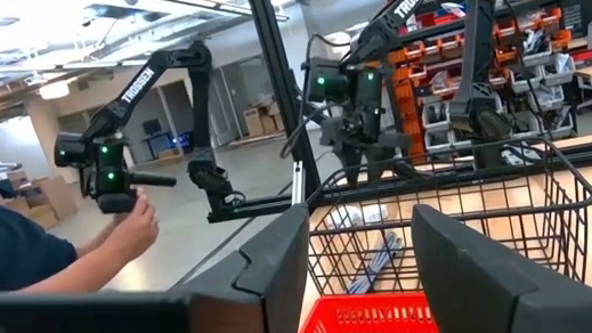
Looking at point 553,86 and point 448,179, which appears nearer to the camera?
point 448,179

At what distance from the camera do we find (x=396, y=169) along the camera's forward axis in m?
0.71

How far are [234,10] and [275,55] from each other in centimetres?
478.2

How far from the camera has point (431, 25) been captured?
202.3 centimetres

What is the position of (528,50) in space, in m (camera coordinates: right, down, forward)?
(1.301, -0.647, 1.939)

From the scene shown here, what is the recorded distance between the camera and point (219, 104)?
16.864 feet

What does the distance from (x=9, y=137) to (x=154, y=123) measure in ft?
5.92

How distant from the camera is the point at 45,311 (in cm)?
3.7

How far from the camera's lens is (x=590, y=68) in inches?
74.29

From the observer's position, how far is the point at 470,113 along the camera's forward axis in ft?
2.08

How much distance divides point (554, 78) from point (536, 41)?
9.02 inches

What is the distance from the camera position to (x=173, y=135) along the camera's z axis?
16.718 ft

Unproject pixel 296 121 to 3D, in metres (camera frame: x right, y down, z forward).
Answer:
(0.001, -0.091, 0.743)

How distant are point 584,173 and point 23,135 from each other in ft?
19.78

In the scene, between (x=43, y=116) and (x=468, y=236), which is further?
(x=43, y=116)

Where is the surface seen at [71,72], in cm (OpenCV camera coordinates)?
(-303.5, -128.0, 515.3)

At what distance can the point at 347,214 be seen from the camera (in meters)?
0.65

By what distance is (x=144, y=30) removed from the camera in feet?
16.52

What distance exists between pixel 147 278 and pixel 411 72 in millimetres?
2379

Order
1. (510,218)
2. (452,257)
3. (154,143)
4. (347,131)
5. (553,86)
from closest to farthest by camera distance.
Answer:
1. (452,257)
2. (510,218)
3. (347,131)
4. (553,86)
5. (154,143)

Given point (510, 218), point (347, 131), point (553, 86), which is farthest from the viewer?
point (553, 86)

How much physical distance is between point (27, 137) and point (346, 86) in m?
5.71

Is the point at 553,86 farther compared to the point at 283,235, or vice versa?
the point at 553,86
